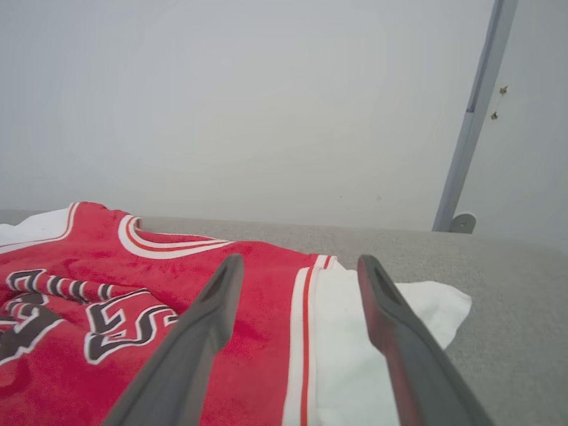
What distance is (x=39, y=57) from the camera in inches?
17.53

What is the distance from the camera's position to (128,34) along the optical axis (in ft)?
1.375

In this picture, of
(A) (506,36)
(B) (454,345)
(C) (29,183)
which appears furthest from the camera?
(C) (29,183)

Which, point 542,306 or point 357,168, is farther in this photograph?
point 357,168

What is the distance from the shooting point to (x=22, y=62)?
1.481 ft

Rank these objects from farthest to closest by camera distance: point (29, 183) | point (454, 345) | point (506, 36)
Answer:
1. point (29, 183)
2. point (506, 36)
3. point (454, 345)

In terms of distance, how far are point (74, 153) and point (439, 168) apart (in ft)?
2.054

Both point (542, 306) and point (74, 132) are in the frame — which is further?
point (74, 132)

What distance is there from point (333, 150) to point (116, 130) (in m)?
0.360

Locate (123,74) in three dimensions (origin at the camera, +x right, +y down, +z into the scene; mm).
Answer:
(-242, -209, 445)

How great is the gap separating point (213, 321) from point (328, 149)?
42.1cm

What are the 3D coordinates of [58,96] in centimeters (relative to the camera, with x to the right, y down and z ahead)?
(-36.1, -18.7, 47.0)

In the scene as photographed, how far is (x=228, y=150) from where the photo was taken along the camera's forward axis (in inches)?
19.26

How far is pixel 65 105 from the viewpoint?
1.561 ft

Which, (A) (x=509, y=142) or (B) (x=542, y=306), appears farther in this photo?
(A) (x=509, y=142)

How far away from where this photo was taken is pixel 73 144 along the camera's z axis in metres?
0.510

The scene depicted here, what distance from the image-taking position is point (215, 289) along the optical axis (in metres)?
0.093

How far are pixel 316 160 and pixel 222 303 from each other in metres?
0.415

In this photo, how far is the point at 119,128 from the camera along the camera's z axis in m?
0.487

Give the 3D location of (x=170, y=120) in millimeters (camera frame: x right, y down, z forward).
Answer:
(-182, -147, 474)

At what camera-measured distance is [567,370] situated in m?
0.194

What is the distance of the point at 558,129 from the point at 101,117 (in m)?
0.738

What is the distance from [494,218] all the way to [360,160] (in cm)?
28.8
